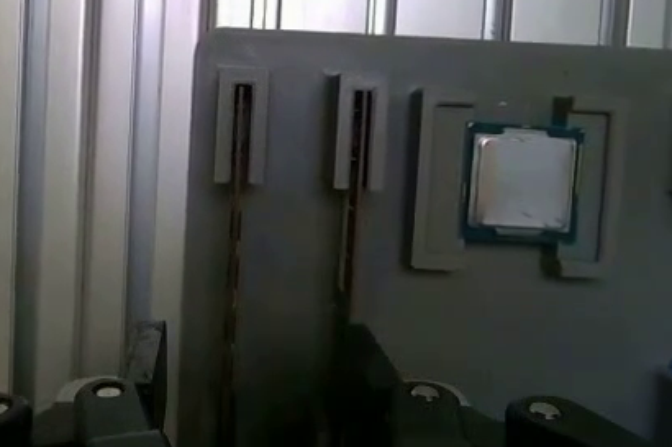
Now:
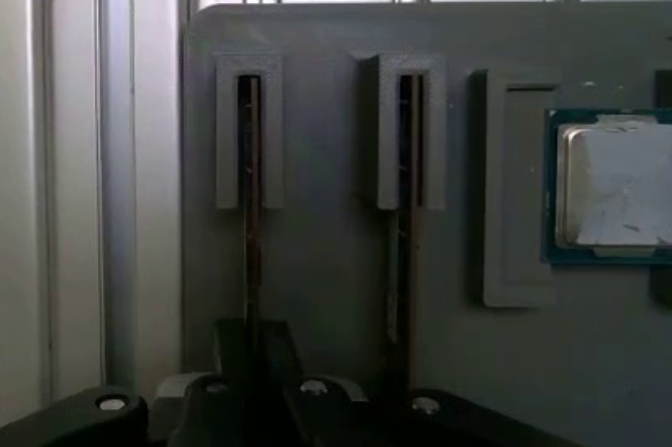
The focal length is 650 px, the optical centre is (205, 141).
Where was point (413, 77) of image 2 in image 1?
[364, 92]
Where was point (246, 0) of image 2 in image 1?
[252, 25]
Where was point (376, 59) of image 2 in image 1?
[338, 77]
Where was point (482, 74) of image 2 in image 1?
[420, 92]
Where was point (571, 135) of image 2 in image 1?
[483, 142]
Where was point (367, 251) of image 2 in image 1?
[331, 221]
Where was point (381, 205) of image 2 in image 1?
[336, 186]
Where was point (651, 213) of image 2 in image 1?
[540, 204]
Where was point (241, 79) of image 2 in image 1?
[237, 87]
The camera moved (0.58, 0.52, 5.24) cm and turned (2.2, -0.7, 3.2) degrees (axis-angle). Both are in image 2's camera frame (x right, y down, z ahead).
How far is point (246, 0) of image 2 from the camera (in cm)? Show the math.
Same point in image 1: (252, 25)
Lens distortion: small
Without the rotation = (252, 25) rotated by (-2.2, 0.7, -3.2) degrees = (254, 48)
Shift in y = 48 - 0 = 48 px
Pixels from centre = 48 - 141 = -93 px
Depth = (focal length * move down - pixels from centre * move ahead) / shift = (650 * 0.52 - (-93) * 5.24) / 48 = (338 - (-487.32)) / 48 = 825.32 / 48 = 17.2 cm
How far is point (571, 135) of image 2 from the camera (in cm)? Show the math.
Same point in image 1: (483, 142)
Lens distortion: small
Without the rotation = (483, 142) rotated by (-2.2, 0.7, -3.2) degrees = (493, 151)
Shift in x = 493 - 571 = -78 px
Pixels from centre = 493 - 205 = 288 px
Depth = (focal length * move right - pixels from centre * move ahead) / shift = (650 * 0.58 - 288 * 5.24) / (-78) = (377 - 1509.12) / (-78) = -1132.12 / (-78) = 14.5 cm
